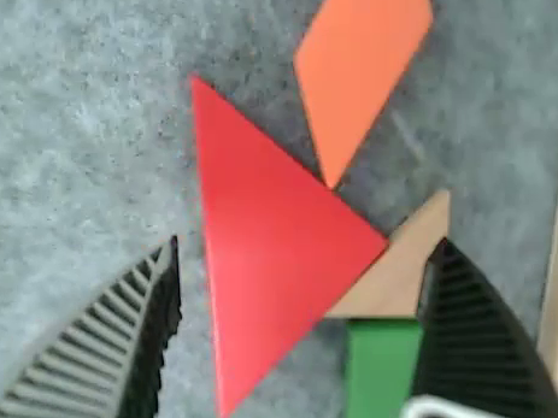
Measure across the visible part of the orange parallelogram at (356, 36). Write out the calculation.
Real size ≈ 2.6 cm
Edge pixels: (316, 15), (409, 63)
Size in the image = sqrt((409 - 316)^2 + (63 - 15)^2) = 105 px
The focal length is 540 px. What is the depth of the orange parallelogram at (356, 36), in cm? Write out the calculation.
Depth = focal length * real size / size in the image = 540 * 2.6 / 105 = 13.4 cm
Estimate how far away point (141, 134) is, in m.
0.147
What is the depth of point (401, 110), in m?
0.150
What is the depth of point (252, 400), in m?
0.168
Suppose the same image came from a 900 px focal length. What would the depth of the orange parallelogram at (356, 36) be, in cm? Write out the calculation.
Depth = focal length * real size / size in the image = 900 * 2.6 / 105 = 22.3 cm
